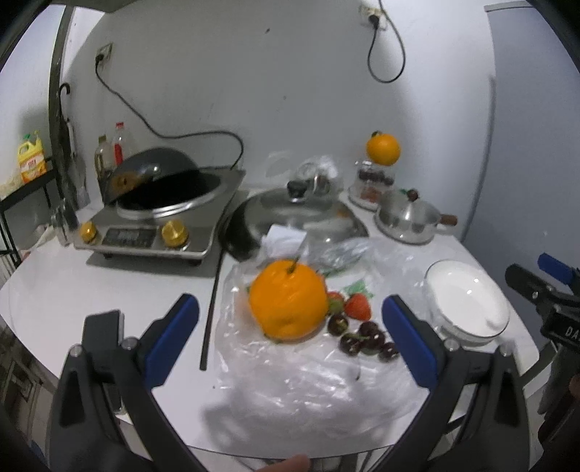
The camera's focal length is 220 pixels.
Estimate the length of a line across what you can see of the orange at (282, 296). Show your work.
Real span ~ 9.1 cm
Endpoints: (258, 274), (318, 328)
Span in pixels = sqrt((318 - 258)**2 + (328 - 274)**2) = 81 px
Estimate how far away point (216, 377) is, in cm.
20.1
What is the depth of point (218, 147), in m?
0.650
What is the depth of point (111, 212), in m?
0.361
